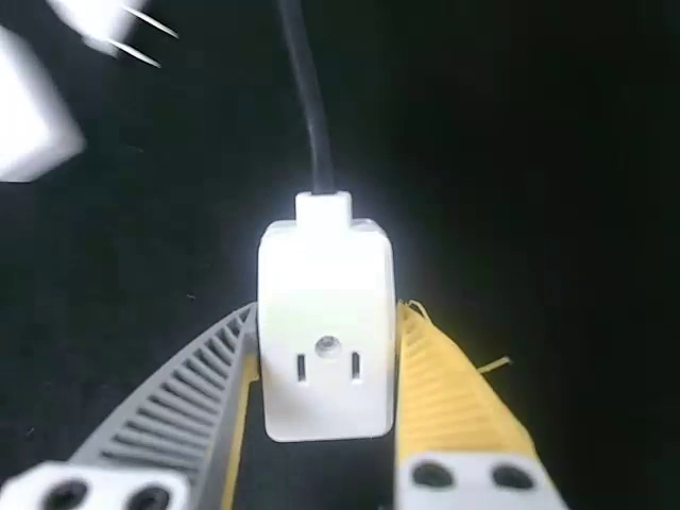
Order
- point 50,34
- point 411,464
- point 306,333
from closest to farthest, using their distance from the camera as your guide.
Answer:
point 411,464 → point 306,333 → point 50,34

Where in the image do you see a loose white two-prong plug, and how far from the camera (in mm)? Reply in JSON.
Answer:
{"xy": [105, 22], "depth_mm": 177}

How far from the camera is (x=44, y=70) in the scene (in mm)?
179

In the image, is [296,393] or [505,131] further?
[505,131]

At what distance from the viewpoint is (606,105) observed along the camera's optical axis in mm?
180

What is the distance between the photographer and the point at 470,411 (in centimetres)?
9.2

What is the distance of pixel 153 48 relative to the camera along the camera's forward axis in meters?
0.18

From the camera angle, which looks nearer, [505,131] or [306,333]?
[306,333]

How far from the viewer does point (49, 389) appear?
0.19 meters

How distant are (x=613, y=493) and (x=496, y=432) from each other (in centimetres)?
15.8

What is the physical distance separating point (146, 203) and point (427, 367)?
12.7 centimetres

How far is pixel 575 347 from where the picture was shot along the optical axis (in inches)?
7.52

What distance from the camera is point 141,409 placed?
88 millimetres

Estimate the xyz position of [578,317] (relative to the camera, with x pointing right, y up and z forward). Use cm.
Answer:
(9.8, -2.7, 19.0)

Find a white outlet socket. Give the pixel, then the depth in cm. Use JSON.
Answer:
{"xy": [326, 339], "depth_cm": 11.8}

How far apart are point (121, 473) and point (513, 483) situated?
0.06 metres

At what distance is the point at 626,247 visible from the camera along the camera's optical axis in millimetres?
186

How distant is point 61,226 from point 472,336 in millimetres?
165

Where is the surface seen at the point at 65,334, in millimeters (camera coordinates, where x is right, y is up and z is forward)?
(-103, -34, 191)
